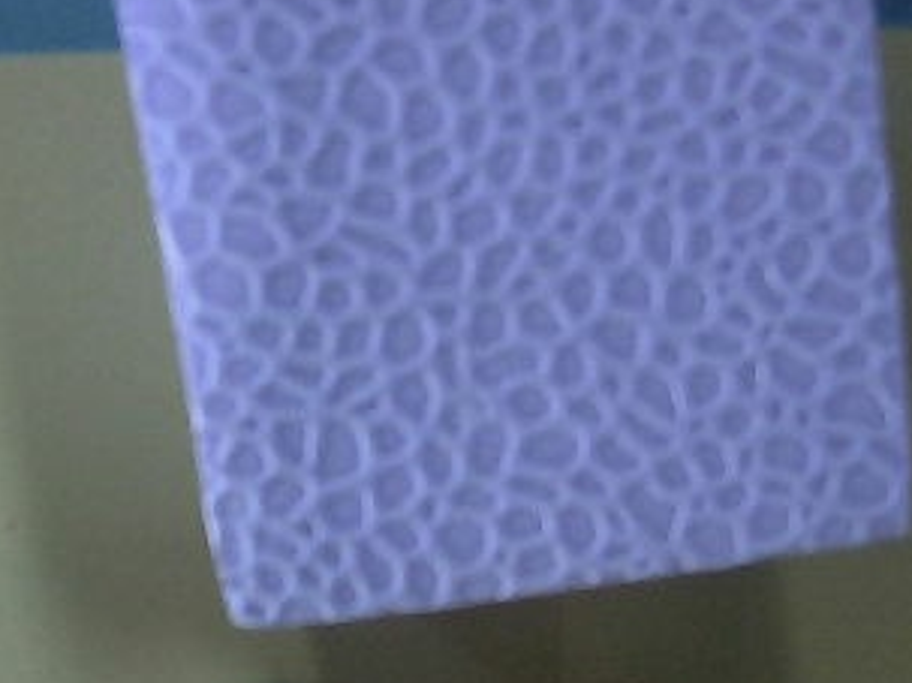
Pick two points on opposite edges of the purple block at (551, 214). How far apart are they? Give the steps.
Real size ~ 5.7 cm
Endpoints: (171, 278), (884, 160)
Size in pixels = sqrt((884 - 171)**2 + (278 - 160)**2) = 723 px
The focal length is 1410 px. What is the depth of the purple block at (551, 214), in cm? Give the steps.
Distance from the camera = focal length * real size / size in pixels = 1410 * 5.7 / 723 = 11.1 cm
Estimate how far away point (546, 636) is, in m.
0.184
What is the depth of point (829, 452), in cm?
11.5
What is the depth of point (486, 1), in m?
0.108
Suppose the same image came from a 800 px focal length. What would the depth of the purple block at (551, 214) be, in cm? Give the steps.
Distance from the camera = focal length * real size / size in pixels = 800 * 5.7 / 723 = 6.3 cm
